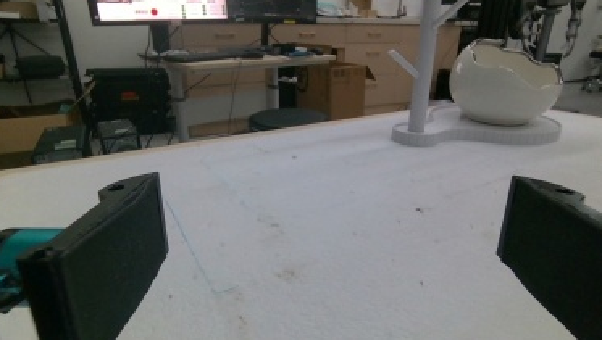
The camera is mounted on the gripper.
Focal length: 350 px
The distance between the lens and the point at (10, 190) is 32 centimetres.
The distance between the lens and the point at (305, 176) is 36 centimetres.
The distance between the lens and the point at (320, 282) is 20 centimetres.
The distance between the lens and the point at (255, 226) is 26 centimetres.
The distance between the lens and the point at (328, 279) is 21 centimetres.
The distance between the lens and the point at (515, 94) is 43 centimetres.
